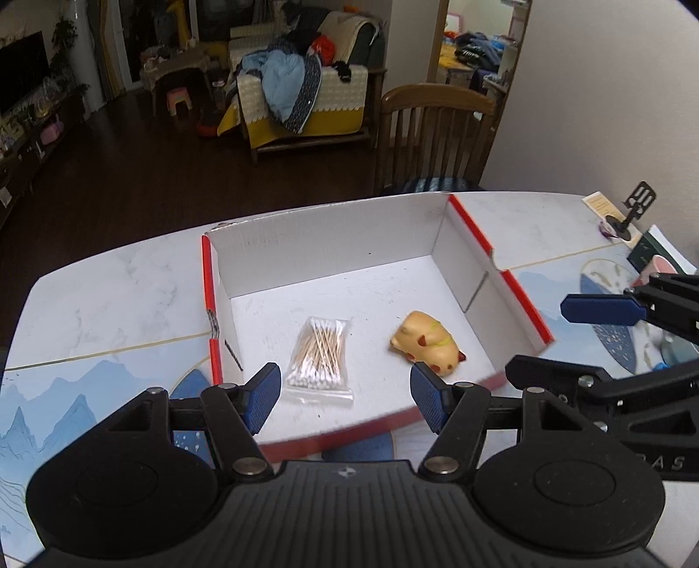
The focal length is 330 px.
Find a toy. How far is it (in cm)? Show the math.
Pixel: (426, 343)
Opposite edges: (401, 324), (457, 364)
Apparent size = √((457 − 401)² + (364 − 324)²) = 69 px
Actual size ≈ 7.0 cm
Depth = focal length × actual size ÷ apparent size = 330 × 7.0 ÷ 69 = 33.5 cm
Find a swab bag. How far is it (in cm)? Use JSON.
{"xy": [321, 356], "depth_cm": 31.9}
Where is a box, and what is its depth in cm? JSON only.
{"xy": [441, 236], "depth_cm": 40.7}
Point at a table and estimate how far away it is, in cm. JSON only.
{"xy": [109, 297], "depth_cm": 36.6}
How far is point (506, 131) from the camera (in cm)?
94.0
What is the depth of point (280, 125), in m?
1.60
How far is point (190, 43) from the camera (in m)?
2.70
